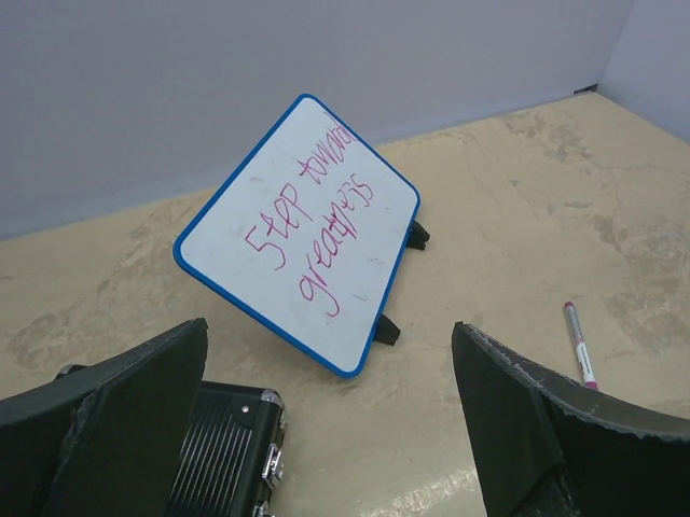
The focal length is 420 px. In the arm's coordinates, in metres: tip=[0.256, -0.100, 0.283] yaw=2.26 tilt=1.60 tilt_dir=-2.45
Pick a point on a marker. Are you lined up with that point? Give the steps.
Marker: pixel (580, 349)
Where the gripper would land, going straight down: below the picture
Gap right in the picture ≈ 0.243 m
Gap up in the picture ≈ 0.152 m
Picture right, in the arm's axes = (cos(yaw), sin(yaw)) = (cos(2.26), sin(2.26)) = (-0.636, 0.772)
Picture up, in the arm's axes = (-sin(yaw), cos(yaw)) = (-0.772, -0.636)
Move = gap right × picture right + gap up × picture up = 0.243 × (-0.636, 0.772) + 0.152 × (-0.772, -0.636) = (-0.272, 0.091) m
Target = tip + move = (0.256, -0.100) + (-0.272, 0.091) = (-0.016, -0.009) m
Length of the move = √((-0.272)² + 0.091²) = 0.287 m
Lined up (within 0.02 m)? 0.287 ≥ 0.02, so no
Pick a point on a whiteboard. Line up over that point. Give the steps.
Whiteboard: pixel (298, 241)
Where the gripper would land, going straight down: below the picture
Gap right in the picture ≈ -0.052 m
Gap up in the picture ≈ 0.225 m
Picture right, in the arm's axes = (cos(yaw), sin(yaw)) = (cos(2.26), sin(2.26)) = (-0.636, 0.772)
Picture up, in the arm's axes = (-sin(yaw), cos(yaw)) = (-0.772, -0.636)
Move = gap right × picture right + gap up × picture up = -0.052 × (-0.636, 0.772) + 0.225 × (-0.772, -0.636) = (-0.141, -0.183) m
Target = tip + move = (0.256, -0.100) + (-0.141, -0.183) = (0.115, -0.283) m
Length of the move = √((-0.141)² + (-0.183)²) = 0.231 m
Lined up already (within 0.02 m)? 0.231 ≥ 0.02, so no
